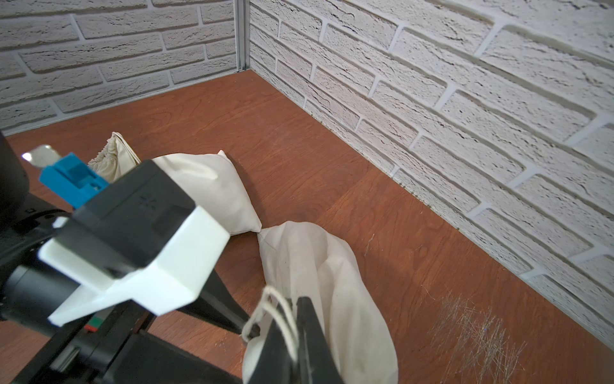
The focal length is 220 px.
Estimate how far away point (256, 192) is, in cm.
44.0
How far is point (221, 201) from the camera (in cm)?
35.5
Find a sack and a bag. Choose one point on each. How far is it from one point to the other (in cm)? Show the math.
Sack: pixel (205, 175), depth ≈ 36.4 cm
Bag: pixel (116, 159), depth ≈ 31.9 cm
Gap across the image ≈ 11.6 cm
Depth gap = 36.4 − 31.9 = 4.5 cm
Total distance = √(gap across the image² + depth gap²) = √(11.6² + 4.5²) = 12.4 cm
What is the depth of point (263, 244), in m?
0.35
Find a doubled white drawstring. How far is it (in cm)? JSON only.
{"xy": [286, 324], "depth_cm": 7.6}
